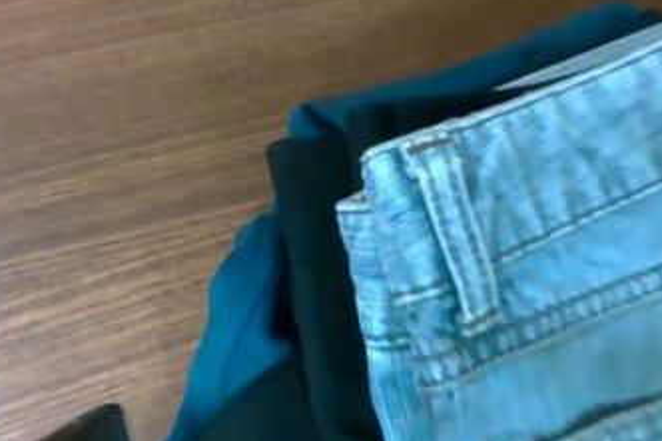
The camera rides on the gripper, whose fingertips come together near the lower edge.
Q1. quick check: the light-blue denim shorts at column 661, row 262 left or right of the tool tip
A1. right

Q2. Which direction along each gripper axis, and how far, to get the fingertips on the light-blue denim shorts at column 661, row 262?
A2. Right: 7.0 centimetres, down: 2.3 centimetres, forward: 9.2 centimetres.

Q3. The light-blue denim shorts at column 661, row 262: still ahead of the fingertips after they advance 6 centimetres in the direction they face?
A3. Yep.

